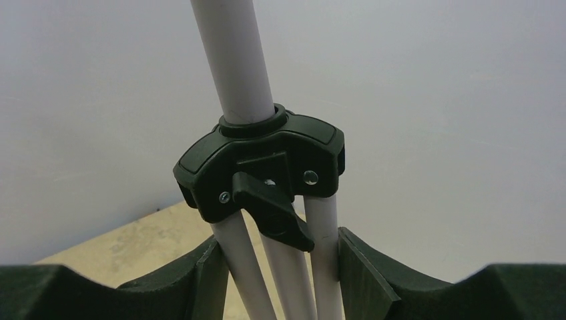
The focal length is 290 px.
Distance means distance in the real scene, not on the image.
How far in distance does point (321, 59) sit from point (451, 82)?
0.19m

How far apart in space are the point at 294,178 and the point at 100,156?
0.55 m

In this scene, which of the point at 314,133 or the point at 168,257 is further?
the point at 168,257

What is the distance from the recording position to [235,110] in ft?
0.30

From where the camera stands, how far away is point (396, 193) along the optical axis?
1.341 ft

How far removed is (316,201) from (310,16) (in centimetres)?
40.6

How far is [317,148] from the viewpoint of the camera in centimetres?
9.2

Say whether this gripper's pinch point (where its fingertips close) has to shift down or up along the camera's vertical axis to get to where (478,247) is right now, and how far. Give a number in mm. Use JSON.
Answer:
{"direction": "down", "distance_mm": 64}

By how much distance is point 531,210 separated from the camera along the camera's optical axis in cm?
28.9

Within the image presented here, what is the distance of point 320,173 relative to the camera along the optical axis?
0.10 metres

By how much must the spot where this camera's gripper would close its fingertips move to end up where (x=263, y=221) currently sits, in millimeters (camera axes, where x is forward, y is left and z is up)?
(-53, 6, 17)

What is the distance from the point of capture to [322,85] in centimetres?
45.7

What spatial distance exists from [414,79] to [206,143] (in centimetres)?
31.8

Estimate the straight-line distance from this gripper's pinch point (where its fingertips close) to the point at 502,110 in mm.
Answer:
271

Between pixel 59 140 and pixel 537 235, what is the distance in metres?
0.67

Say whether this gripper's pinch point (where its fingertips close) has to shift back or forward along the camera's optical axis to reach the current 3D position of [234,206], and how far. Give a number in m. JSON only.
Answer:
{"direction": "back", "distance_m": 0.048}

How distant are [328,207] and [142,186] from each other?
586 millimetres

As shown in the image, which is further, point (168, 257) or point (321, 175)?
point (168, 257)

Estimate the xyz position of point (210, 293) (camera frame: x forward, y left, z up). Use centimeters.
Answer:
(9.8, 2.6, -4.5)

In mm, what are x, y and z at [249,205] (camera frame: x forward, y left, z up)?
(90, 12, -13)

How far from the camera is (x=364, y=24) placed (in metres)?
0.37

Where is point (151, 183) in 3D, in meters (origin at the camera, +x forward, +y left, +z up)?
(0.606, 0.288, -0.042)

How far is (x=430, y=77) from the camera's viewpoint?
32.7cm

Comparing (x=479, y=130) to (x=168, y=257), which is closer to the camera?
(x=479, y=130)

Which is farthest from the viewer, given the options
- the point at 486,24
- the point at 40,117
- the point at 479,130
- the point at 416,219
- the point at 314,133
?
the point at 40,117

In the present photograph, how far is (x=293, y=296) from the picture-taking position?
123 millimetres

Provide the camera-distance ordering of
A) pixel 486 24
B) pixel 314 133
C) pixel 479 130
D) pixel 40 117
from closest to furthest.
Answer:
pixel 314 133
pixel 486 24
pixel 479 130
pixel 40 117
